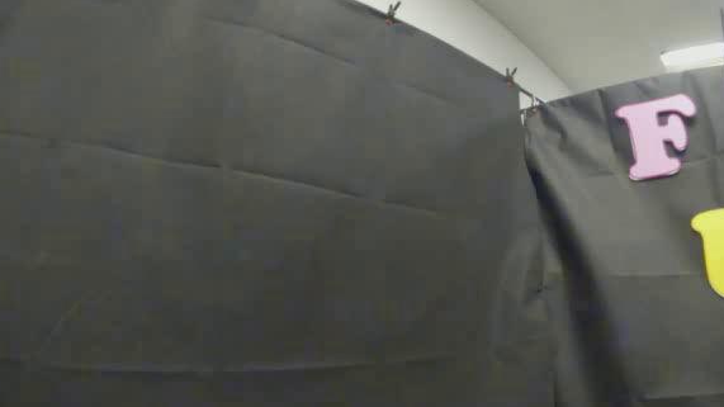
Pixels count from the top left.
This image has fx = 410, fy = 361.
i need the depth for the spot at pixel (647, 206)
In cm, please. Somewhere near 101.7 cm.
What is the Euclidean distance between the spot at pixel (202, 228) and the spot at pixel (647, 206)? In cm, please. Looks like 119.6 cm.
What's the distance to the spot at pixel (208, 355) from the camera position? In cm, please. I'd say 59.3 cm.
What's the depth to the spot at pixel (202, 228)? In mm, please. The depth is 660 mm.
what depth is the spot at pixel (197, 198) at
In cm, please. The camera is 66.8 cm from the spot at pixel (197, 198).
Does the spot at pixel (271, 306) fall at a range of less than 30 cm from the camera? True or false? false
